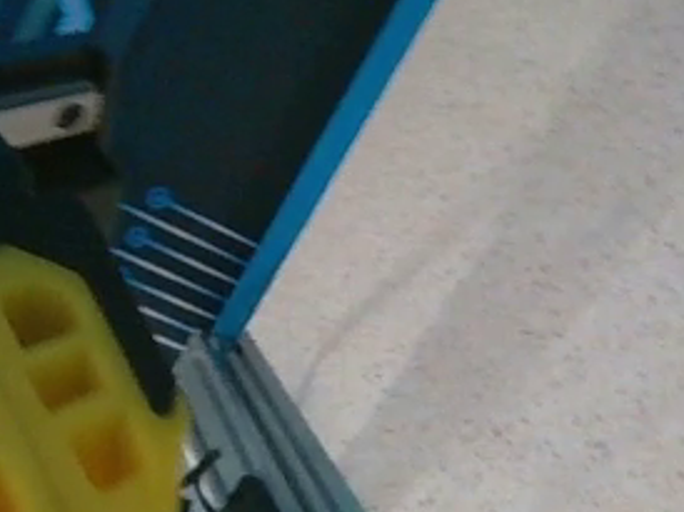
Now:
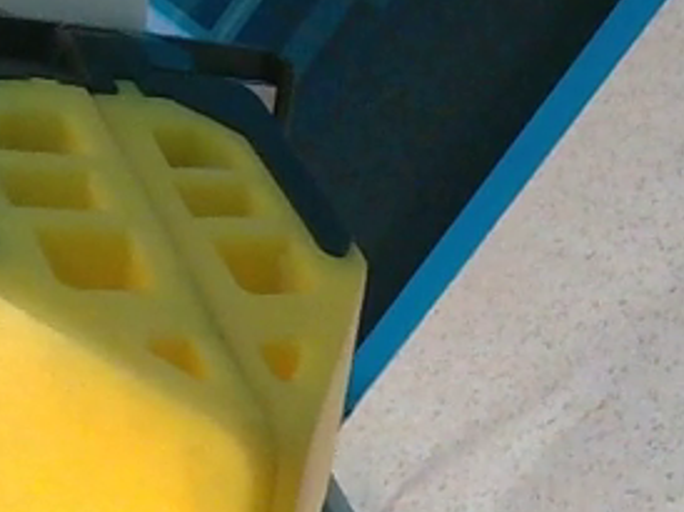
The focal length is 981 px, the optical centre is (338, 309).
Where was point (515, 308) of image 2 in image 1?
[412, 164]
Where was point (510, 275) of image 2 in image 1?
[406, 132]
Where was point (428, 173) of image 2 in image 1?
[320, 36]
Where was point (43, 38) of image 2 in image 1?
moved
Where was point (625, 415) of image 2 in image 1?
[515, 259]
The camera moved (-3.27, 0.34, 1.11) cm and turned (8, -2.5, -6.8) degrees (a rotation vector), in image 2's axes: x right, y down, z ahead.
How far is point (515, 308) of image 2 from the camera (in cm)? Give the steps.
In image 1: (412, 164)
Lens distortion: small
With the camera's turn undone = (412, 164) rotated by (-8, 2.5, 6.8) degrees = (463, 314)
Shift in x = 463 − 515 = -52 px
Pixels from centre = 463 − 338 = 125 px
Depth = (focal length × move right − pixels from centre × move ahead) / shift = (981 × (-3.27) − 125 × 1.11) / (-52) = (-3207.87 − 138.75) / (-52) = -3346.62 / (-52) = 64.4 cm
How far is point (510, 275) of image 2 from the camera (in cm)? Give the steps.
In image 1: (406, 132)
Lens distortion: small
With the camera's turn undone = (406, 132) rotated by (-8, 2.5, 6.8) degrees = (460, 282)
Shift in x = 460 − 510 = -50 px
Pixels from centre = 460 − 338 = 122 px
Depth = (focal length × move right − pixels from centre × move ahead) / shift = (981 × (-3.27) − 122 × 1.11) / (-50) = (-3207.87 − 135.42) / (-50) = -3343.29 / (-50) = 66.9 cm
